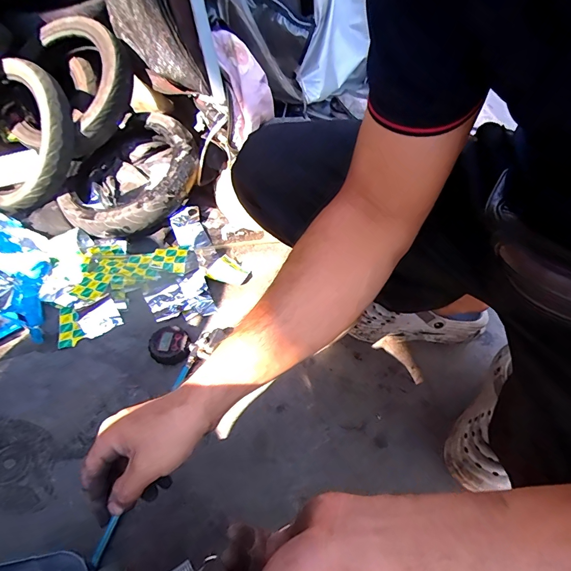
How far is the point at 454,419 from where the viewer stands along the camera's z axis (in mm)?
648

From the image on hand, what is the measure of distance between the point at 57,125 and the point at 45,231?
0.23 m

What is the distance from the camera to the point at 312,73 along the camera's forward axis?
106.7 cm

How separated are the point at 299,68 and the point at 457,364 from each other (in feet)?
2.98

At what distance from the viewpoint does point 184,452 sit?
0.33m

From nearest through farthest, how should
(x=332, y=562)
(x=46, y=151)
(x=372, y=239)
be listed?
(x=332, y=562) < (x=372, y=239) < (x=46, y=151)

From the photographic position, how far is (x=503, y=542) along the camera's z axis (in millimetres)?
206

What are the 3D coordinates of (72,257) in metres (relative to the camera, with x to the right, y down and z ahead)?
(-0.463, -0.061, 0.796)

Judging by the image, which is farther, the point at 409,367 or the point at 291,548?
the point at 409,367

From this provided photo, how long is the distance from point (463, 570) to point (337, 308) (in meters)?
0.21

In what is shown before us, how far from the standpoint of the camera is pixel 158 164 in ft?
3.12

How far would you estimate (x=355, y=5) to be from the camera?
1143mm

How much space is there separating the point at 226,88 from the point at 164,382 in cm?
66.1

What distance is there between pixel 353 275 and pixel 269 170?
0.652 ft

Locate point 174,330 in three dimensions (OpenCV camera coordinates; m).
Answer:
(-0.210, 0.084, 0.691)

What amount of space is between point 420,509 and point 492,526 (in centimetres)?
4.1

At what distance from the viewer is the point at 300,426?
615 mm

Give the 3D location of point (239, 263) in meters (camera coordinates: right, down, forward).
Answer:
(-0.105, -0.050, 0.843)

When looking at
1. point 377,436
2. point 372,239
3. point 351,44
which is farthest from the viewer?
point 351,44

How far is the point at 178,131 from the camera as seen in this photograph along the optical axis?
0.89m

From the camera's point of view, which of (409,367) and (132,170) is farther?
(132,170)

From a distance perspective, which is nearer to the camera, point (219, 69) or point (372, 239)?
point (372, 239)

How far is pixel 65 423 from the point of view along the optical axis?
598 millimetres
